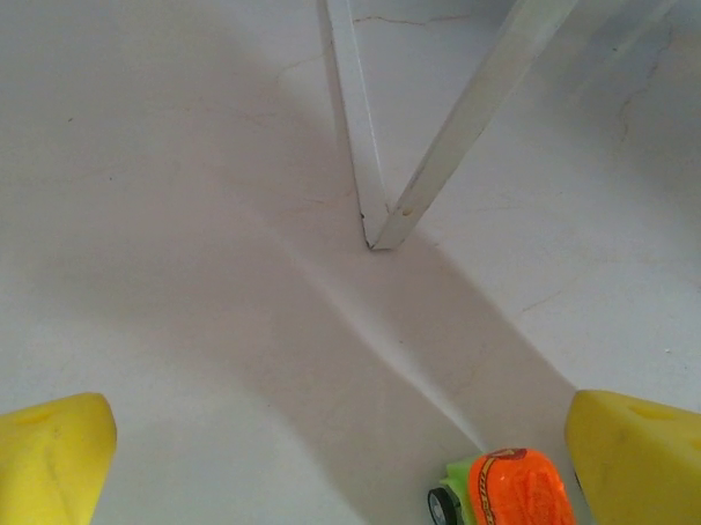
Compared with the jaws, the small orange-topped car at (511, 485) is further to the right in the image.
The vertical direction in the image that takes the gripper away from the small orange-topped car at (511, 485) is up.
